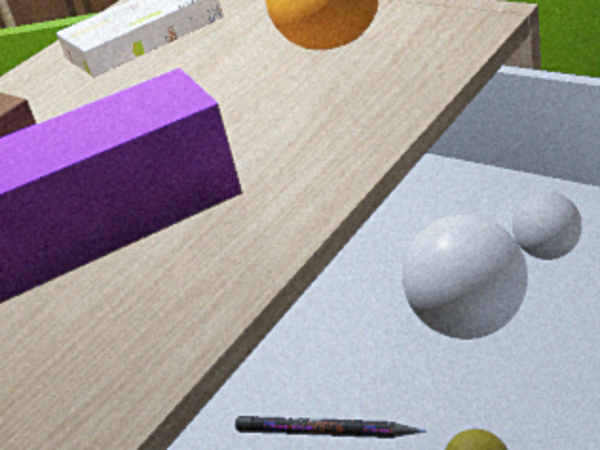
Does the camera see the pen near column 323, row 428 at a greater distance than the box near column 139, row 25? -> No
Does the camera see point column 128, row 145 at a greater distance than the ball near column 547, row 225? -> No
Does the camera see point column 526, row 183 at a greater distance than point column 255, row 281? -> Yes
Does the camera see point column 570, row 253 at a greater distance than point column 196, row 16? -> No
